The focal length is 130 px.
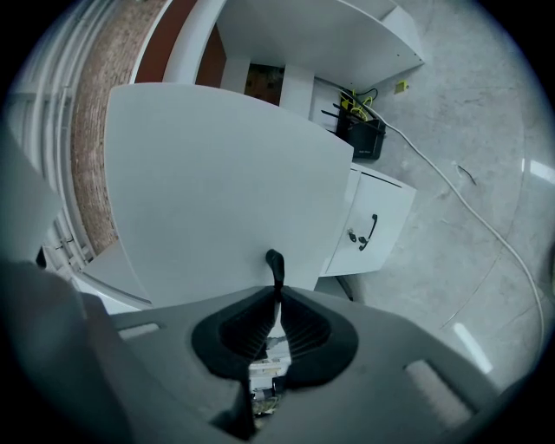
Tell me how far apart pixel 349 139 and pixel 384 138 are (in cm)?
22.4

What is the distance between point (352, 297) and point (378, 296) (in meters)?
0.174

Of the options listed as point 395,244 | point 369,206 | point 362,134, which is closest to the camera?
point 369,206

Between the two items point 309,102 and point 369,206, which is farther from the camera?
point 309,102

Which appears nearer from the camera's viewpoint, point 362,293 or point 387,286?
point 387,286

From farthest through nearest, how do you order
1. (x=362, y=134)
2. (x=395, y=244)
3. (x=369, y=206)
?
1. (x=362, y=134)
2. (x=395, y=244)
3. (x=369, y=206)

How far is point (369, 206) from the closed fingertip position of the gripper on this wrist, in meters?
0.360

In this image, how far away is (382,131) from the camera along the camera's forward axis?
16.23 inches

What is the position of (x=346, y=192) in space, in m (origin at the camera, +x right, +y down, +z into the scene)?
(0.169, -0.069, 0.283)

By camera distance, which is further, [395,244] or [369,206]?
[395,244]

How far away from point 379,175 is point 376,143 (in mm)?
329

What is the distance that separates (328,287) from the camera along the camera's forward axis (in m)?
0.650

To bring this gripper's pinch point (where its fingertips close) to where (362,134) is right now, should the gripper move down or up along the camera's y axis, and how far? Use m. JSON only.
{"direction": "up", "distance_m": 0.492}

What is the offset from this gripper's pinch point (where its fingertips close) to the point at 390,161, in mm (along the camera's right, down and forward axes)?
(511, -313, 325)

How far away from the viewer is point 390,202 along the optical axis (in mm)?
327

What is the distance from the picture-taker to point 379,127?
0.412 meters

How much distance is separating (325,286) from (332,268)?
336 millimetres

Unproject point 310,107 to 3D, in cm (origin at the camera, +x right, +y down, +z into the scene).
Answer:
(18.8, -60.2, 55.6)

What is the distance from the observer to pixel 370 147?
483mm

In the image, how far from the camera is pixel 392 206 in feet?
1.098

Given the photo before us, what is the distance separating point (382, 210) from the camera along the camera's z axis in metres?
0.334

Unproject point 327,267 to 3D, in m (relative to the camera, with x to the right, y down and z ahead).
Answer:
(0.168, 0.147, 0.390)

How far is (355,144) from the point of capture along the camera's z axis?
0.590 meters

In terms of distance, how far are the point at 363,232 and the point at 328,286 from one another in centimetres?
44.4

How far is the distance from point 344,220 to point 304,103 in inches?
25.88

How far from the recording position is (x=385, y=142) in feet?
1.437
